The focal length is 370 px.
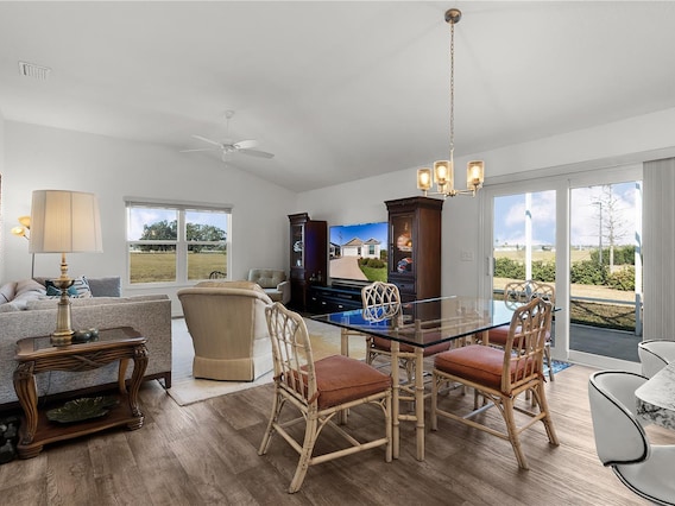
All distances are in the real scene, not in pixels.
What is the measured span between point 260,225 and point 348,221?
6.16 ft

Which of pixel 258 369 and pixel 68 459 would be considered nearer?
pixel 68 459

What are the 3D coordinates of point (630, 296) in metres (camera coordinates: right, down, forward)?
(2.92, 0.43, 3.61)

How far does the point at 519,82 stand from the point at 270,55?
87.8 inches

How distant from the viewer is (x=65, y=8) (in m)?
2.78

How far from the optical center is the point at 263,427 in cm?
247

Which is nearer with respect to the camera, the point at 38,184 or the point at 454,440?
the point at 454,440

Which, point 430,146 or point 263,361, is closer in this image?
point 263,361

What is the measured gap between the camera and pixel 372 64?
10.9ft

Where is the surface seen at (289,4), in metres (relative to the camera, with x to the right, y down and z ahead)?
(-0.35, -1.81, 2.66)

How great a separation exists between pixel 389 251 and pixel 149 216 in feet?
13.6

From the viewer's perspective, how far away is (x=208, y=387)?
3.14 m

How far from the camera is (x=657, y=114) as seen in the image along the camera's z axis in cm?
327

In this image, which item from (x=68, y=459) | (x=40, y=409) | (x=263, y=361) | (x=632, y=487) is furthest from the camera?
(x=263, y=361)

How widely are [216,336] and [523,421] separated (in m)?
2.51

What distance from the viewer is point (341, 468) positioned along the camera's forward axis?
200 cm

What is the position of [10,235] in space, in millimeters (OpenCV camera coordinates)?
(-4472, -236, 5038)

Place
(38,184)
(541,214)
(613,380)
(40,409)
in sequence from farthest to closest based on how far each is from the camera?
1. (38,184)
2. (541,214)
3. (40,409)
4. (613,380)

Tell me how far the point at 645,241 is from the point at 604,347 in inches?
50.0

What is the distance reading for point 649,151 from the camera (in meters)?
3.25

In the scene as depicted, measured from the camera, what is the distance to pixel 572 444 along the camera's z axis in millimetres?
2220

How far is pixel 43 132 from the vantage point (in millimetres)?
5277

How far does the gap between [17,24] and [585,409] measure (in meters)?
5.33
